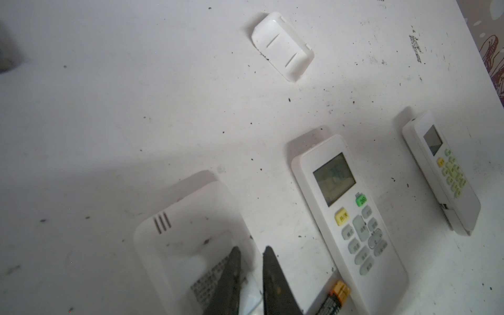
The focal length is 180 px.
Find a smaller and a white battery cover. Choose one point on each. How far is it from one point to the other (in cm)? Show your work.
Smaller: at (441, 174), depth: about 19.7 cm
White battery cover: at (282, 45), depth: about 16.1 cm
Offset across the image: about 21.7 cm
Depth offset = 19.7 - 16.1 = 3.6 cm
Straight-line distance = sqrt(offset across the image^2 + depth offset^2) = sqrt(21.7^2 + 3.6^2) = 22.0 cm
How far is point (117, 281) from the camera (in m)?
0.089
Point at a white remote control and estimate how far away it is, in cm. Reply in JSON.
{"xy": [174, 245], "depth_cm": 8.9}
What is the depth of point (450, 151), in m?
0.216
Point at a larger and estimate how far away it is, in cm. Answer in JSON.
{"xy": [349, 218], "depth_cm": 13.4}
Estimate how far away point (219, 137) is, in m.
0.123
